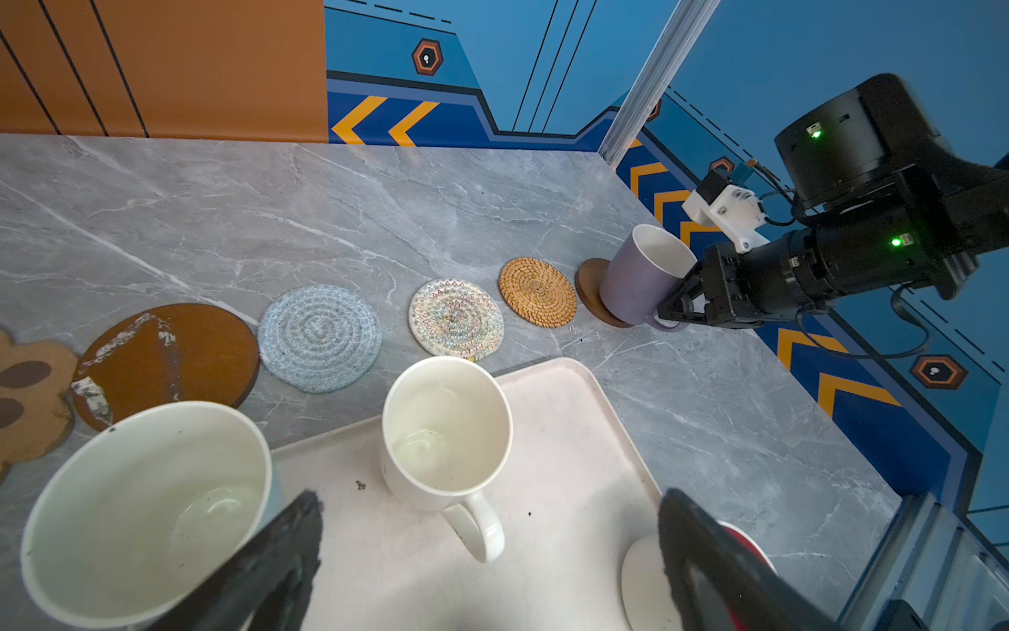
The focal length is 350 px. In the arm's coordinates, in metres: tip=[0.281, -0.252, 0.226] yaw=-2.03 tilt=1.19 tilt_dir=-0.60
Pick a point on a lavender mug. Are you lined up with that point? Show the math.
Lavender mug: pixel (638, 277)
Spot straight below the gripper: (388, 585)
Error right in the image ≈ 0.224 m
Error up in the image ≈ 0.265 m
Image right, in the arm's axes = (cos(yaw), sin(yaw)) = (cos(-2.03), sin(-2.03)) = (-0.443, -0.896)
Image up, in the arm's axes = (-sin(yaw), cos(yaw)) = (0.896, -0.443)
Move = error right · image right + error up · image up = 0.224 · (-0.443, -0.896) + 0.265 · (0.896, -0.443) = (0.138, -0.318) m
Goal = tip + move = (0.281, -0.252) + (0.138, -0.318) = (0.419, -0.570) m
Length of the move = √(0.138² + (-0.318)²) = 0.347 m
Lined up (within 0.02 m)? 0.347 ≥ 0.02, so no
